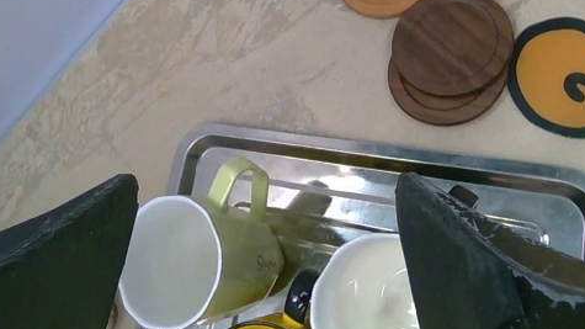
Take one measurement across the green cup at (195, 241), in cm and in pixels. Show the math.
Real span ~ 9.0 cm
Opposite edges: (172, 196), (233, 315)
Span in pixels = sqrt((233 - 172)**2 + (315 - 196)**2) = 134 px
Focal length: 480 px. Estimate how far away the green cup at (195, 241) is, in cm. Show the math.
Distance from the camera = focal length * real span / span in pixels = 480 * 9.0 / 134 = 32.2 cm
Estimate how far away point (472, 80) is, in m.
0.356
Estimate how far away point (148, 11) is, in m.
0.517
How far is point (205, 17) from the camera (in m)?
0.486
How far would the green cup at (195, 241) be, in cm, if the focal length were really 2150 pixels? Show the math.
Distance from the camera = focal length * real span / span in pixels = 2150 * 9.0 / 134 = 144.4 cm
